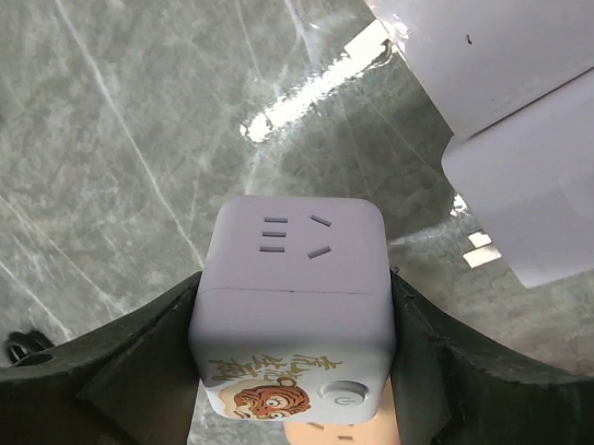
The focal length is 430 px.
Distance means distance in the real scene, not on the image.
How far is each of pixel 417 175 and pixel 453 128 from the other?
0.148 feet

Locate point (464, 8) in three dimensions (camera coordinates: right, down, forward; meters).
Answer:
(0.042, -0.054, 0.107)

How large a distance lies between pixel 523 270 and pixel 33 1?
249 millimetres

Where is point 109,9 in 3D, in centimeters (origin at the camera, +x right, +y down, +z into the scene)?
(-8.4, -9.6, 19.5)

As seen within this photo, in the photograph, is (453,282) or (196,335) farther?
(453,282)

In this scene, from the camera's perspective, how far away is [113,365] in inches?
3.05

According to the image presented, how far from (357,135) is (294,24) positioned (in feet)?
0.154

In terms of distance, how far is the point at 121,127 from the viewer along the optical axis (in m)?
0.231

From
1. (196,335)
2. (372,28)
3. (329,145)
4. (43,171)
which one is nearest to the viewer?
(196,335)

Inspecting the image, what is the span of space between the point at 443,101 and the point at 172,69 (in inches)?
5.05

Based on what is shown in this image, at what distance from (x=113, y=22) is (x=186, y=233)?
4.46 inches

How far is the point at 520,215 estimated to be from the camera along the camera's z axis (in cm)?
12.4

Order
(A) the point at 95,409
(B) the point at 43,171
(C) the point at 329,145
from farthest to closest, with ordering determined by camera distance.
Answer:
(B) the point at 43,171, (C) the point at 329,145, (A) the point at 95,409

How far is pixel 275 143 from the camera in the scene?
19.1 centimetres

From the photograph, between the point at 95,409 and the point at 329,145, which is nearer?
the point at 95,409

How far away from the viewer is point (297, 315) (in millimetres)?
112

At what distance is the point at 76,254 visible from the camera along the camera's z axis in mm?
327

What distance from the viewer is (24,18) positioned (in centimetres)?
22.3

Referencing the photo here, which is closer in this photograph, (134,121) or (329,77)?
(329,77)

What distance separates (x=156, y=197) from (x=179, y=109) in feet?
0.203

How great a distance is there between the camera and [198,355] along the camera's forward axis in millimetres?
116

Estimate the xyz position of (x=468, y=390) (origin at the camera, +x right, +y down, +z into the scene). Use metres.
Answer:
(0.027, 0.026, 0.066)

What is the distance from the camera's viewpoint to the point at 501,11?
104 millimetres
